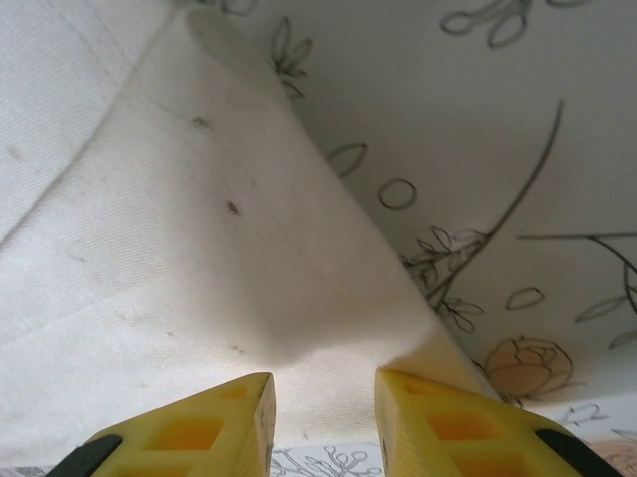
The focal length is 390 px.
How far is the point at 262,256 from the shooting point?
0.08 metres

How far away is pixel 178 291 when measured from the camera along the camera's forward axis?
3.70 inches

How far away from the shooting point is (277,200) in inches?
2.79

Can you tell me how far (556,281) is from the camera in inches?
2.58

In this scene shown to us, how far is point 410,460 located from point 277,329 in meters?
0.04

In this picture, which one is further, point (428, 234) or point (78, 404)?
point (78, 404)

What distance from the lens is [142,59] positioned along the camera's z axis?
0.06 meters

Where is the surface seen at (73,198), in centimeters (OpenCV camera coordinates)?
(-5.5, -0.9, 8.8)

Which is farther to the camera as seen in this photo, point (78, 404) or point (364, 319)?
point (78, 404)

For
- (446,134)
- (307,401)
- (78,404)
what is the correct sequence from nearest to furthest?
(446,134) → (307,401) → (78,404)

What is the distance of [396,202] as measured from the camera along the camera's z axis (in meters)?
0.07

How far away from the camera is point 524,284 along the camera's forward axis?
68mm

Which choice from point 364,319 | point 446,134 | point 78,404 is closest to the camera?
point 446,134

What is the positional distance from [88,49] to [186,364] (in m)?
0.08

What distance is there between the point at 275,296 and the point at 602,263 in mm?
60

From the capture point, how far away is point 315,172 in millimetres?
66

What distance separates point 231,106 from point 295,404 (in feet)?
0.26

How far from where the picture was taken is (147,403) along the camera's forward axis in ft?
0.44

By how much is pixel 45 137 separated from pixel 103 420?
0.12 meters

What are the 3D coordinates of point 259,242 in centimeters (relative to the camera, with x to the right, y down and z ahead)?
(-1.2, 0.1, 7.7)

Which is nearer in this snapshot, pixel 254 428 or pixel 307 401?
pixel 254 428

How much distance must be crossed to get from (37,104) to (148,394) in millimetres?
95

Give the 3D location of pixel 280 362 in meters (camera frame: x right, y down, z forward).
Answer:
(-0.010, 0.031, 0.098)
